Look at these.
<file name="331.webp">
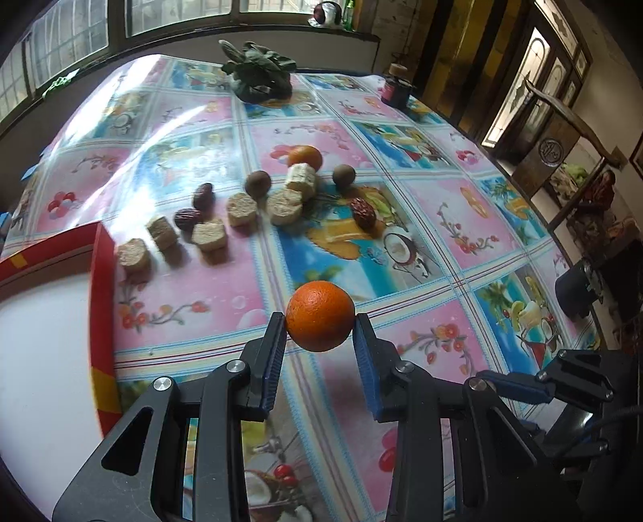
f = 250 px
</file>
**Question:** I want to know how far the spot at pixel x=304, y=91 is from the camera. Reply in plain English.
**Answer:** The spot at pixel x=304, y=91 is at a depth of 0.397 m.

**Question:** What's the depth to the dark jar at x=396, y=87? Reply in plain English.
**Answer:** The estimated depth of the dark jar at x=396, y=87 from the camera is 0.380 m.

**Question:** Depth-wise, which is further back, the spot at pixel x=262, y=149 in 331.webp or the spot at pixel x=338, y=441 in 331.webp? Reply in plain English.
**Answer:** Measured from the camera, the farther of the spot at pixel x=262, y=149 in 331.webp and the spot at pixel x=338, y=441 in 331.webp is the spot at pixel x=262, y=149 in 331.webp.

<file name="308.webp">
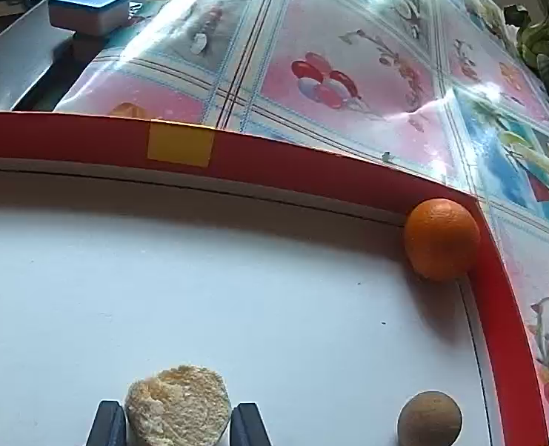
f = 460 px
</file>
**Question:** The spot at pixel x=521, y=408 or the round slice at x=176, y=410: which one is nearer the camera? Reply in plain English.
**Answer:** From the camera's viewpoint, the closer of the spot at pixel x=521, y=408 and the round slice at x=176, y=410 is the round slice at x=176, y=410.

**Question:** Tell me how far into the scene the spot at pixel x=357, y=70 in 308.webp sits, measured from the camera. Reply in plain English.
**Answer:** The spot at pixel x=357, y=70 in 308.webp lies at roughly 0.288 m from the camera.

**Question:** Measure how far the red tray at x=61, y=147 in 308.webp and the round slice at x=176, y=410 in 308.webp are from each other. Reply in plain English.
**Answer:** Measured in 3D, the distance from the red tray at x=61, y=147 in 308.webp to the round slice at x=176, y=410 in 308.webp is 0.115 m.

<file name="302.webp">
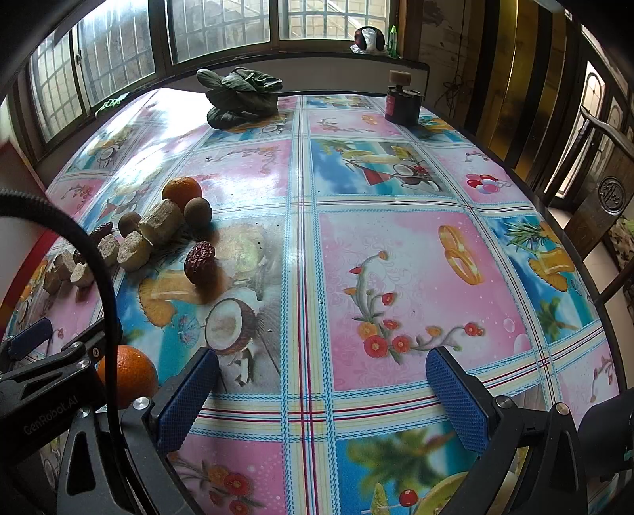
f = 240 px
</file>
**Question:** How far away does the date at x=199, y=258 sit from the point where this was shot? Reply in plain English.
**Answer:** The distance between the lens and the date at x=199, y=258 is 0.134 m.

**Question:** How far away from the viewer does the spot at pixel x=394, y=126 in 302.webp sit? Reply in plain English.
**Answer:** Relative to the camera, the spot at pixel x=394, y=126 in 302.webp sits at a depth of 0.310 m.

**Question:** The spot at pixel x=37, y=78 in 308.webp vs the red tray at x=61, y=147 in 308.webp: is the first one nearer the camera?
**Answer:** no

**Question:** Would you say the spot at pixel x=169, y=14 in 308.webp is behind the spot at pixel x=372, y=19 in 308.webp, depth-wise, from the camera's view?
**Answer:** no

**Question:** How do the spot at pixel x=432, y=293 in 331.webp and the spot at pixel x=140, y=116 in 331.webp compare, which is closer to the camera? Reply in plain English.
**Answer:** In the comparison between the spot at pixel x=432, y=293 in 331.webp and the spot at pixel x=140, y=116 in 331.webp, the closer to the camera is the spot at pixel x=432, y=293 in 331.webp.

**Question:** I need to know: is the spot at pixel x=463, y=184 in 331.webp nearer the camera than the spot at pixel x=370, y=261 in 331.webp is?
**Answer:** no

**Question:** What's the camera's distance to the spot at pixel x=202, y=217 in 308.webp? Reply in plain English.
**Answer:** The photo places the spot at pixel x=202, y=217 in 308.webp at a depth of 0.178 m.

